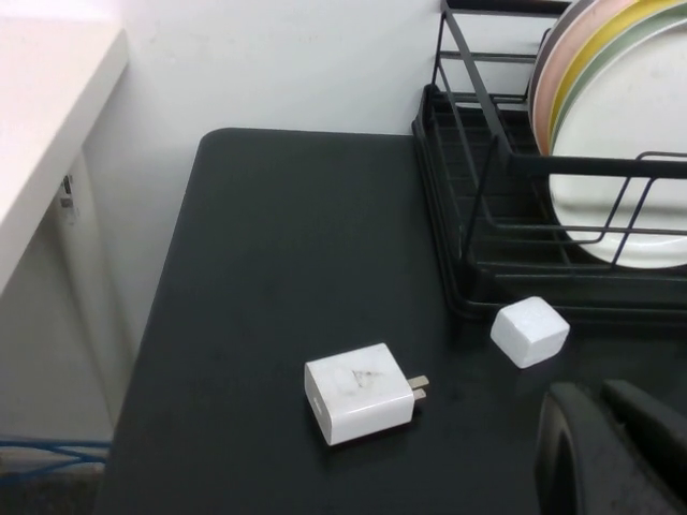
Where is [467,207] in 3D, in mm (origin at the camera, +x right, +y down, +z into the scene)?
(111, -51, 563)

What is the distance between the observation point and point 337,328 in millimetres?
456

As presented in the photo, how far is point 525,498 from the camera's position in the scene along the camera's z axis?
361mm

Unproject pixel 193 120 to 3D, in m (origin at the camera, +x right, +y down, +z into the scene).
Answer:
(-0.157, -0.158, 0.701)

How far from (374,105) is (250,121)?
0.134m

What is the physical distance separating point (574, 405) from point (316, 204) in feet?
1.590

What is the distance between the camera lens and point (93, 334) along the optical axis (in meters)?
0.825

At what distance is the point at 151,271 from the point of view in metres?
0.835

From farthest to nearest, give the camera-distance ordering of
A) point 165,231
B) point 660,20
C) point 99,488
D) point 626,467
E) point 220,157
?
point 165,231
point 220,157
point 660,20
point 99,488
point 626,467

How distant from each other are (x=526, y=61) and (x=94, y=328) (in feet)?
1.956

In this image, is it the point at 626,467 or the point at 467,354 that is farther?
the point at 467,354

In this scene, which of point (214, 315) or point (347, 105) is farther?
point (347, 105)

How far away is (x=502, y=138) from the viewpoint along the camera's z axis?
0.398m

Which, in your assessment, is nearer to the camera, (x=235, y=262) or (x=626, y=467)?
(x=626, y=467)

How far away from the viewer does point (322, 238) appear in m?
0.536

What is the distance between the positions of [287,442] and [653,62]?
36.1cm

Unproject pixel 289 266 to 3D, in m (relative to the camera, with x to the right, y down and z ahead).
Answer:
(-0.039, 0.000, 0.506)

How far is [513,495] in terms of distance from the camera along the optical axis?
0.363 m

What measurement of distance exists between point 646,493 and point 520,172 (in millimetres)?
324

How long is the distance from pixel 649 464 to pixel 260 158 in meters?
0.571

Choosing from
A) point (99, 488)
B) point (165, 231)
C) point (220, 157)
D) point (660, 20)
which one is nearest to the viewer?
point (99, 488)

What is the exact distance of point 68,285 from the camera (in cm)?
84.8

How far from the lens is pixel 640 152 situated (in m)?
0.498
